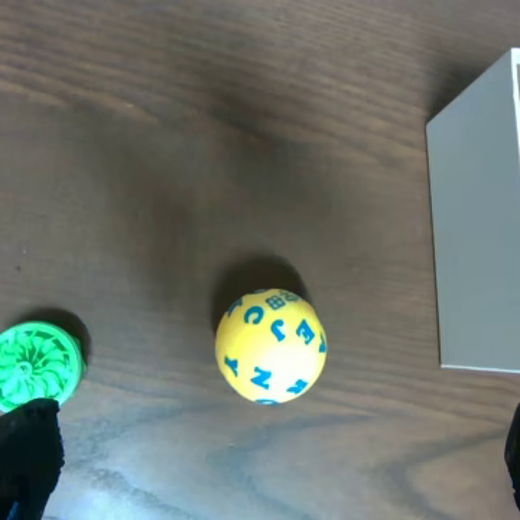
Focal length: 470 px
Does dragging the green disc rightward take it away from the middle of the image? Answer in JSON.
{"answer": "no"}
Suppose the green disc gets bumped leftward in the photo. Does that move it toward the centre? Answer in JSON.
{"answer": "no"}
